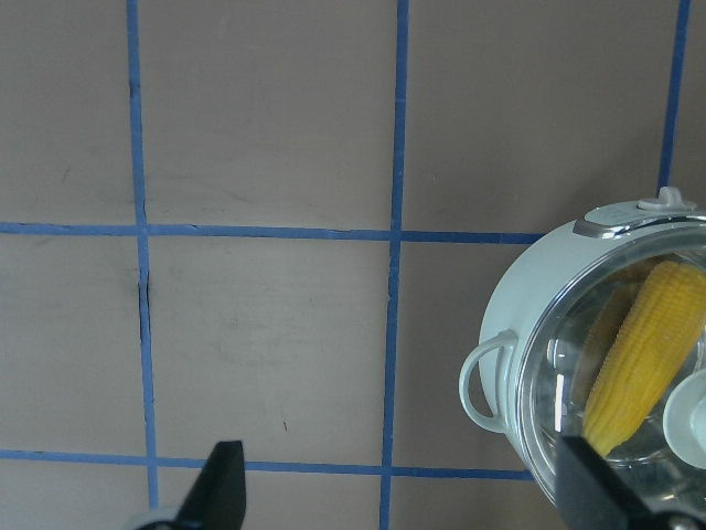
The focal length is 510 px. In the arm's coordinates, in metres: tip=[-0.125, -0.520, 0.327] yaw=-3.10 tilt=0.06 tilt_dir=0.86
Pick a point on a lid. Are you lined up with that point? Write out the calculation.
Lid: pixel (616, 345)
Spot straight below the gripper: (383, 276)
Offset right in the image ≈ 0.190 m
Offset up in the image ≈ -0.046 m
Image right, in the arm's axes = (cos(yaw), sin(yaw)) = (cos(-3.10), sin(-3.10)) = (-0.999, -0.042)
Image up, in the arm's axes = (-sin(yaw), cos(yaw)) = (0.042, -0.999)
Move = offset right × image right + offset up × image up = 0.190 × (-0.999, -0.042) + (-0.046) × (0.042, -0.999) = (-0.192, 0.038) m
Goal = tip + move = (-0.125, -0.520) + (-0.192, 0.038) = (-0.317, -0.482) m
Distance to move = √((-0.192)² + 0.038²) = 0.196 m
Lined up (within 0.02 m)? 0.196 ≥ 0.02, so no
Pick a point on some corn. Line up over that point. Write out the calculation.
Corn: pixel (663, 326)
Spot straight below the gripper: (383, 276)
Offset right in the image ≈ 0.213 m
Offset up in the image ≈ -0.023 m
Image right, in the arm's axes = (cos(yaw), sin(yaw)) = (cos(-3.10), sin(-3.10)) = (-0.999, -0.042)
Image up, in the arm's axes = (-sin(yaw), cos(yaw)) = (0.042, -0.999)
Move = offset right × image right + offset up × image up = 0.213 × (-0.999, -0.042) + (-0.023) × (0.042, -0.999) = (-0.214, 0.014) m
Goal = tip + move = (-0.125, -0.520) + (-0.214, 0.014) = (-0.339, -0.506) m
Distance to move = √((-0.214)² + 0.014²) = 0.214 m
Already lined up (within 0.02 m)? 0.214 ≥ 0.02, so no
